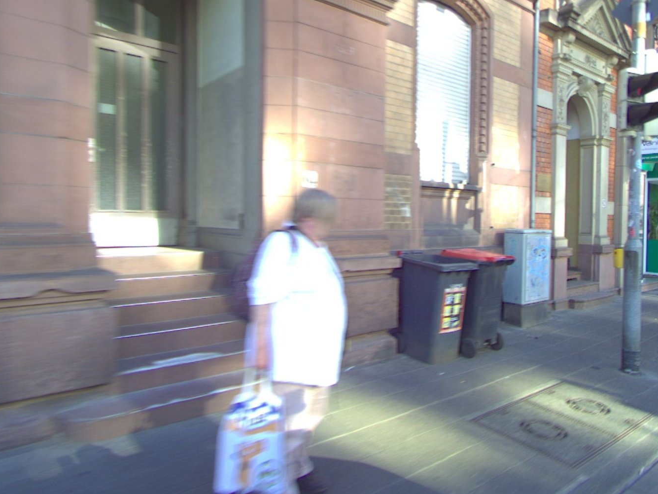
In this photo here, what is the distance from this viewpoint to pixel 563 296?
7.79m

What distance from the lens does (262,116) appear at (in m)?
4.30

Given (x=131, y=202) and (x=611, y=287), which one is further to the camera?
(x=611, y=287)

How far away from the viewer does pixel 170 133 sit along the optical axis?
5.68 m

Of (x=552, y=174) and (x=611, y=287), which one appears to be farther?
(x=611, y=287)

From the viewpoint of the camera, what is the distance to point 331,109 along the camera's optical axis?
454 cm

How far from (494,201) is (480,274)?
196 cm

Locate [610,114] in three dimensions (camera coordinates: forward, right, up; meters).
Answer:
(8.85, 5.14, 2.33)

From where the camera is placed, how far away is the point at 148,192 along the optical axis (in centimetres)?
555

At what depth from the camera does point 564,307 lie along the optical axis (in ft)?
25.3

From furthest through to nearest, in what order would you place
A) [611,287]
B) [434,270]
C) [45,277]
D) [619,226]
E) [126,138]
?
[619,226] → [611,287] → [126,138] → [434,270] → [45,277]

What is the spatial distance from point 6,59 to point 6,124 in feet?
1.25

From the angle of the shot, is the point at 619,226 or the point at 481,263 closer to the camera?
the point at 481,263

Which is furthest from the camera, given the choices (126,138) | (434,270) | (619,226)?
(619,226)

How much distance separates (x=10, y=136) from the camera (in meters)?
2.97

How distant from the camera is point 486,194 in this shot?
6672 mm

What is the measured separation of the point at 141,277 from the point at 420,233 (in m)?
3.16

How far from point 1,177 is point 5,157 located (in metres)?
0.12

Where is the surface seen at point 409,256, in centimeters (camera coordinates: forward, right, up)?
(509, 84, -9)

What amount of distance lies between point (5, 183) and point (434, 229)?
14.8ft

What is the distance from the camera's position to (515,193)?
7.12 m

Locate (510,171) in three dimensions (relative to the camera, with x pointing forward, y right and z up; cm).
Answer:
(700, 261, 104)

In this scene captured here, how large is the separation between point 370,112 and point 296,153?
39.1 inches
